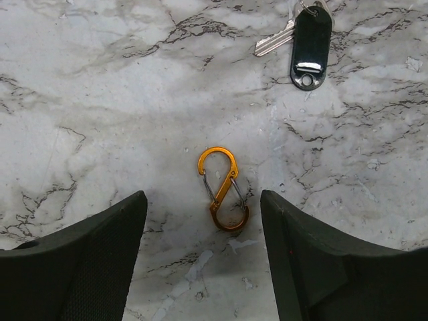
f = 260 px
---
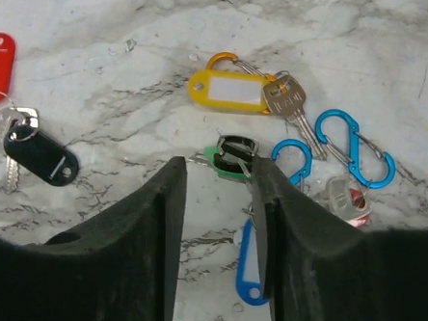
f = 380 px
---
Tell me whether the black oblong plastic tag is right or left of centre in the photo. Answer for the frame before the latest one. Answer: Right.
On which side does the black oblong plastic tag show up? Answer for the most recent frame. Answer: Left.
